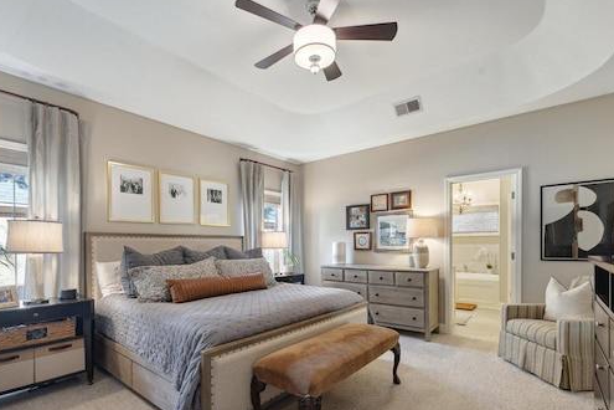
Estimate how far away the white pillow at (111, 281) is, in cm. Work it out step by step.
Edge pixels: (103, 261), (103, 297)
Real size ≈ 37.2 cm
Size in the image = 297 - 261 = 36 px
Focal length ≈ 310 px
Depth = focal length × real size / size in the image = 310 × 37.2 / 36 = 320.3 cm
